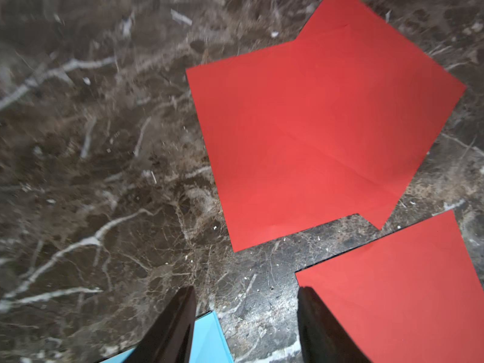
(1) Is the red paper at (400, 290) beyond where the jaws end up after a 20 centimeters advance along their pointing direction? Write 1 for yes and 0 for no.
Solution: 0
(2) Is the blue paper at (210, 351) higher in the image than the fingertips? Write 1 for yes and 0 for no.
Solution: 0
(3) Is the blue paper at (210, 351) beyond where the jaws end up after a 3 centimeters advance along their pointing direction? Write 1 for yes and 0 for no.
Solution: 1
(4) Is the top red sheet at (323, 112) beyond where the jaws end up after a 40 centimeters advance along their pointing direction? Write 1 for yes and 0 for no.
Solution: 0
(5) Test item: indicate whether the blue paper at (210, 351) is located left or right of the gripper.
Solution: Left
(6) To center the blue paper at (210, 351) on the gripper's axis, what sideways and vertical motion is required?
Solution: 35 millimeters to the left, 143 millimeters down
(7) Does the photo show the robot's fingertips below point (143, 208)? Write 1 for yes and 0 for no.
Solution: 1
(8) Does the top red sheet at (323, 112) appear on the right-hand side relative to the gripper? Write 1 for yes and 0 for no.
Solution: 1
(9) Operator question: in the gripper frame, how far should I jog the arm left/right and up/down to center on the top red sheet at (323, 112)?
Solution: 85 millimeters to the right, 51 millimeters up
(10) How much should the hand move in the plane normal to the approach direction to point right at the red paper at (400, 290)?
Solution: 164 millimeters to the right, 106 millimeters down
